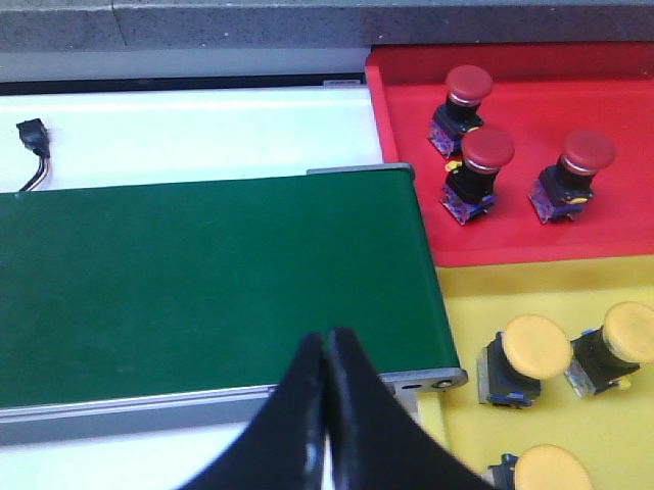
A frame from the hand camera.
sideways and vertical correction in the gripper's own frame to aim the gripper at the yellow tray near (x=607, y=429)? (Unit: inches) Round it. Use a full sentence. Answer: The alignment correction needed for the yellow tray near (x=607, y=429) in gripper coordinates is 7 in right and 7 in down.
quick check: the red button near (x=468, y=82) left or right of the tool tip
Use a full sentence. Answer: Compared with the jaws, the red button near (x=468, y=82) is off to the right.
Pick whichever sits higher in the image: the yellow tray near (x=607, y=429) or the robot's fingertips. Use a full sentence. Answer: The robot's fingertips are higher in the image.
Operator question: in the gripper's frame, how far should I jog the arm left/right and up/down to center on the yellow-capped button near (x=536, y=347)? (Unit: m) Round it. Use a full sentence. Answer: The in-plane displacement from the gripper axis to the yellow-capped button near (x=536, y=347) amounts to 0.12 m right and 0.09 m down.
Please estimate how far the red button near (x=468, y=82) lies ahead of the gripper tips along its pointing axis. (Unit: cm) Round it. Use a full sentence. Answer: Moving straight along its axis, the tool tip reaches the level of the red button near (x=468, y=82) after 33 cm.
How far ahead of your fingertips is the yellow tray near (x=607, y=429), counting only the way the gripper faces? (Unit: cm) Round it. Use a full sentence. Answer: The axial distance from the jaws to the yellow tray near (x=607, y=429) is 17 cm.
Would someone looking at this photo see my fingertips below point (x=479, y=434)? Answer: No.
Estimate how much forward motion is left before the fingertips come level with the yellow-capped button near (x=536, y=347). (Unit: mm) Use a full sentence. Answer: The yellow-capped button near (x=536, y=347) lies ahead of the gripper tips, along the gripper axis, by 146 mm.
